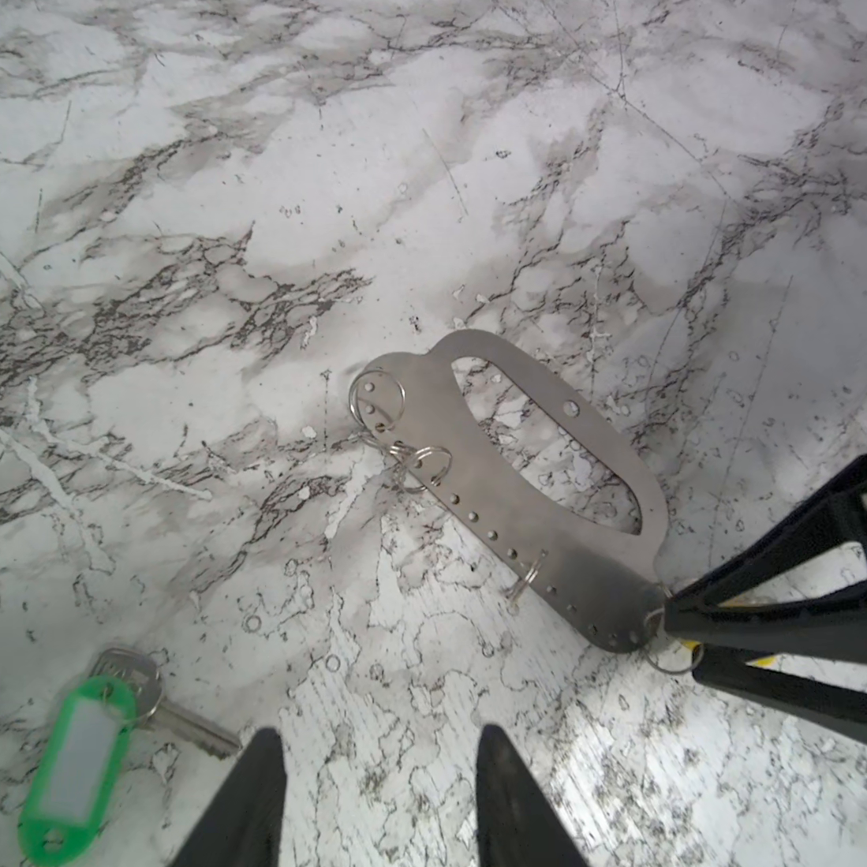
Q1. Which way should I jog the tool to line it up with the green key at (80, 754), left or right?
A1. Left

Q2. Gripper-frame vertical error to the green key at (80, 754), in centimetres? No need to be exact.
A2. Down: 6 centimetres

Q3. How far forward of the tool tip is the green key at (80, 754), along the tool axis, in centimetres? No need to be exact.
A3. Approximately 5 centimetres

